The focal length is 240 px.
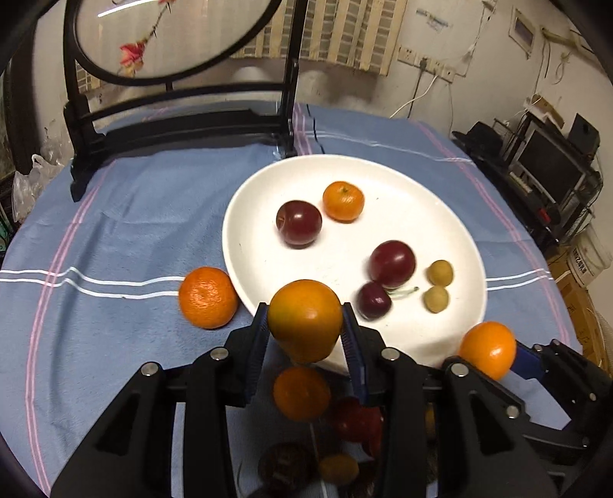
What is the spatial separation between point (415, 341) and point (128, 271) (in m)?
0.257

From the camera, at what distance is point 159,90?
0.228 metres

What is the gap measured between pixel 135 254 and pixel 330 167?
0.238 metres

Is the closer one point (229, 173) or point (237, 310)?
point (237, 310)

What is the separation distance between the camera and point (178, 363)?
13.8 centimetres

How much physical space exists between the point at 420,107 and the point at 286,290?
1.216 meters

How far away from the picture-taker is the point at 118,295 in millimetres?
158

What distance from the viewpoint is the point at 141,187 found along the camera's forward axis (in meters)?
0.245

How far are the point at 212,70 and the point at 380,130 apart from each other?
743 millimetres

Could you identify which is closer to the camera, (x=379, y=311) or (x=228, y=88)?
(x=379, y=311)

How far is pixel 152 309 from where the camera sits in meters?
0.159

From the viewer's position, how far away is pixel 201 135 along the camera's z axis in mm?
291

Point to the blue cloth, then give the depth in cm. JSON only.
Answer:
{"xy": [127, 238], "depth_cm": 19.7}

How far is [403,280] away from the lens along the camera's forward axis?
0.179 meters

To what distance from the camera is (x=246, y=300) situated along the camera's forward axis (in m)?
0.140

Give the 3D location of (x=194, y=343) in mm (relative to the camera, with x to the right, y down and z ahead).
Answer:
(-80, 67, 150)

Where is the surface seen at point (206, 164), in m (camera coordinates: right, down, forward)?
(-0.136, -0.122, 0.293)

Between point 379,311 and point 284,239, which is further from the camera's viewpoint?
point 284,239

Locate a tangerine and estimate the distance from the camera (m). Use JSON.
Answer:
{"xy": [305, 320], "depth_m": 0.102}

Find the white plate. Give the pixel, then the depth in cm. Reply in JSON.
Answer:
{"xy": [452, 245], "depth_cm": 23.1}
